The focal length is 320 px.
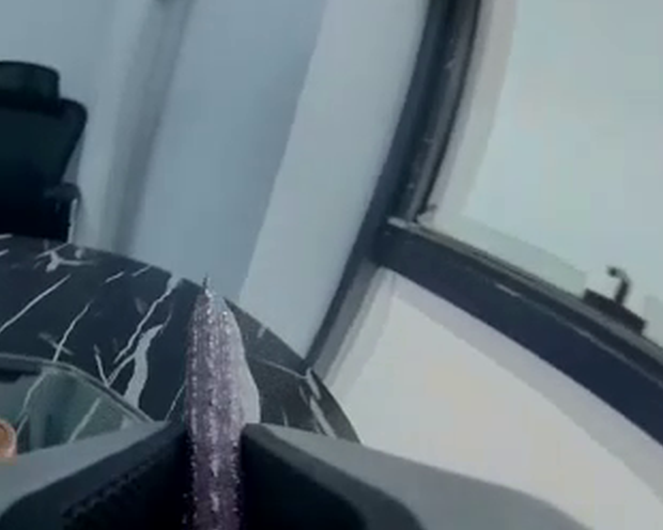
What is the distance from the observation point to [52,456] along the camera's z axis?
5.1 cm

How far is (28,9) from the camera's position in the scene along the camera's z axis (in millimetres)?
652

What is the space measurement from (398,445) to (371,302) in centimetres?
33.5

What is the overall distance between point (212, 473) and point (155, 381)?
258mm

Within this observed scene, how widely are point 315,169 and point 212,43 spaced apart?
1.725ft

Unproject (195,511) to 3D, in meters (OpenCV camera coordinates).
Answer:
(-0.036, 0.078, 0.079)

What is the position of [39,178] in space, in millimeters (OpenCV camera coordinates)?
(-1047, -337, 833)

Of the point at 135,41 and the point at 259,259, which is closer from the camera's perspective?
the point at 259,259

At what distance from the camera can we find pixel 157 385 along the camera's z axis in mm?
288

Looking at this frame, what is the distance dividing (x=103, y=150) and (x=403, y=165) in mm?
823

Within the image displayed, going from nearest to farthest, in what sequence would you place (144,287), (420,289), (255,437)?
(255,437)
(144,287)
(420,289)

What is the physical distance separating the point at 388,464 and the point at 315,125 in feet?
1.69

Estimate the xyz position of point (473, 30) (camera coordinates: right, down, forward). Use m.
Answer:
(0.332, -0.478, 0.614)

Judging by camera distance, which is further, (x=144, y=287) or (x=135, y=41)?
(x=135, y=41)

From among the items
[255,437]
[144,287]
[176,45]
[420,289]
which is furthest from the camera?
[176,45]

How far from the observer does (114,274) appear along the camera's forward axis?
460 millimetres

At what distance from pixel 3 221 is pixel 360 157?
1269 millimetres

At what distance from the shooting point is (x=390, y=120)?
0.64 m

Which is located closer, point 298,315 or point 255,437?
point 255,437

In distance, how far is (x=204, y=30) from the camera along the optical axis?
2.486 ft

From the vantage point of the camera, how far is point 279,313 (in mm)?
638

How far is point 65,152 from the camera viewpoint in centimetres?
87.5

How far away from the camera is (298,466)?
7.6 cm
